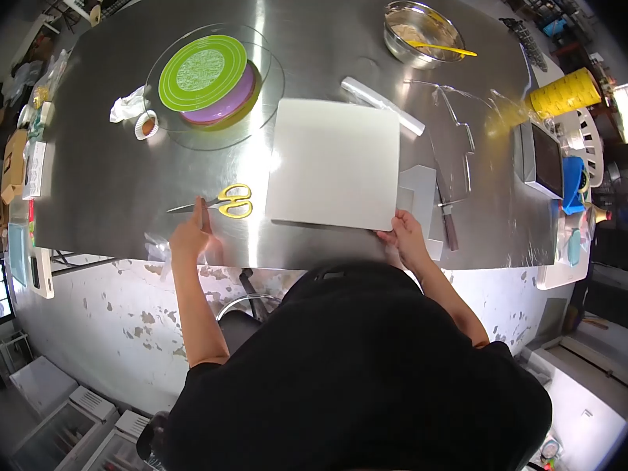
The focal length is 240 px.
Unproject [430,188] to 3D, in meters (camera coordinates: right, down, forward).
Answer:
(0.264, -0.107, 0.494)

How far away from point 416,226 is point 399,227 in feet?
0.11

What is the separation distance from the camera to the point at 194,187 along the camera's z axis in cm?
47.5

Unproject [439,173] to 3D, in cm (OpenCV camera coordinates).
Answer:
(29.5, -14.6, 49.8)

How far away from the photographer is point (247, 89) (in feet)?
1.49

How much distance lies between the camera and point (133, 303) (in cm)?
138.3

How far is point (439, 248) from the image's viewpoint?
19.83 inches

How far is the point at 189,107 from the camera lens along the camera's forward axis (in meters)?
0.37

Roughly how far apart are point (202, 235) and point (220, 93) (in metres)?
0.27

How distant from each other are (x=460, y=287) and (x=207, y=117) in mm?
1733

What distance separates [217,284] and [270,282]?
0.33 metres

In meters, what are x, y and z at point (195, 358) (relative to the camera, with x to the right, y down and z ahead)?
(-0.195, 0.205, 0.327)

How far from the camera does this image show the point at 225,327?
664 millimetres

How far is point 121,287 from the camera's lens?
1354 mm

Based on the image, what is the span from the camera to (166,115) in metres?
0.47

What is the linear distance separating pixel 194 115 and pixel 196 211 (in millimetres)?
249

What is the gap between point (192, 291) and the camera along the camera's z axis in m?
0.35
